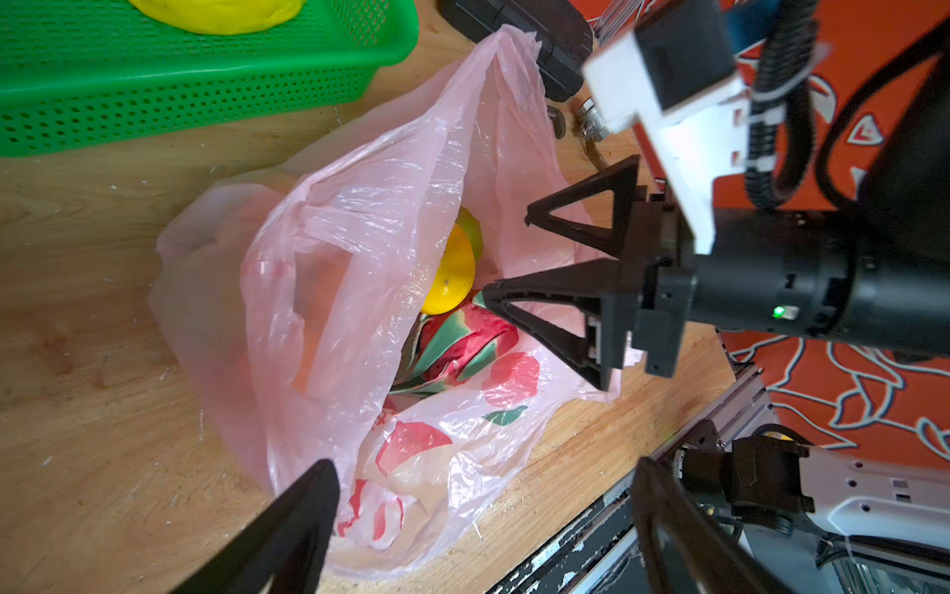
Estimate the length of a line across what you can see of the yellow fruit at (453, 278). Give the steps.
Real span ≈ 6.1 cm
Opposite edges: (440, 313), (468, 239)
Span in pixels = sqrt((468 - 440)^2 + (313 - 239)^2) = 79 px
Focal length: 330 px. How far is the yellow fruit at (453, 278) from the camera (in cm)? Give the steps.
Depth = focal length * real span / span in pixels = 330 * 6.1 / 79 = 25.5 cm
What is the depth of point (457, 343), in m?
0.277
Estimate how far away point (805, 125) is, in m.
0.125
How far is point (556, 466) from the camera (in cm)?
37.2
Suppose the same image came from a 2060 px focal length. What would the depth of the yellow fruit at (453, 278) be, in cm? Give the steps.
Depth = focal length * real span / span in pixels = 2060 * 6.1 / 79 = 159.1 cm
